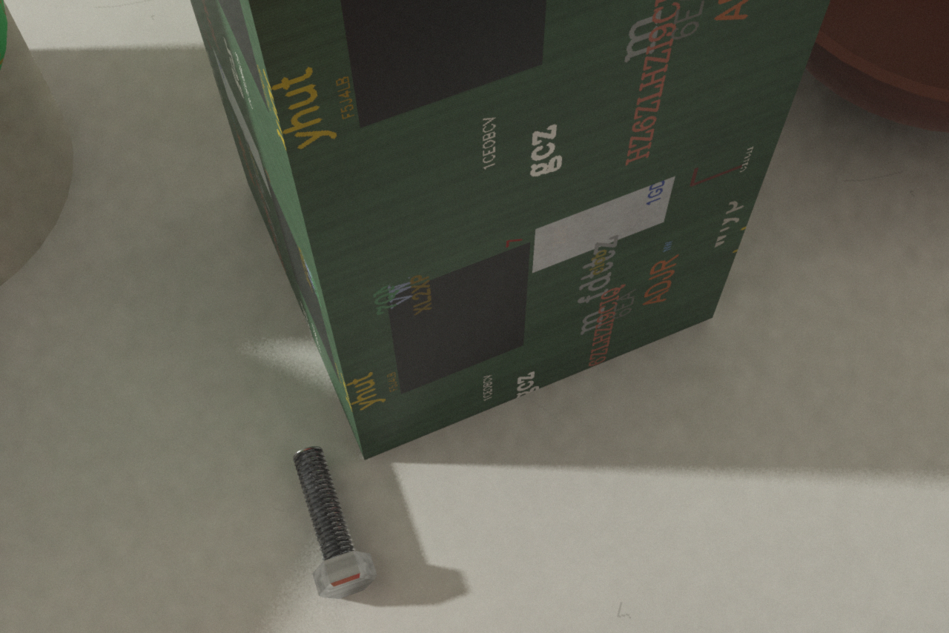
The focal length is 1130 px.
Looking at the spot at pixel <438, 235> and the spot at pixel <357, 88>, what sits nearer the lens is the spot at pixel <357, 88>.
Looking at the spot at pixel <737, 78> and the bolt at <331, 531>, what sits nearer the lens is the spot at pixel <737, 78>.
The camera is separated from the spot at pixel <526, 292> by 19 centimeters.
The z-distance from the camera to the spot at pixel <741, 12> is 15 centimeters.
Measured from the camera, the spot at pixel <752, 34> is 15 centimeters away.
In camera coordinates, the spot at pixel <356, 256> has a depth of 16 centimeters.
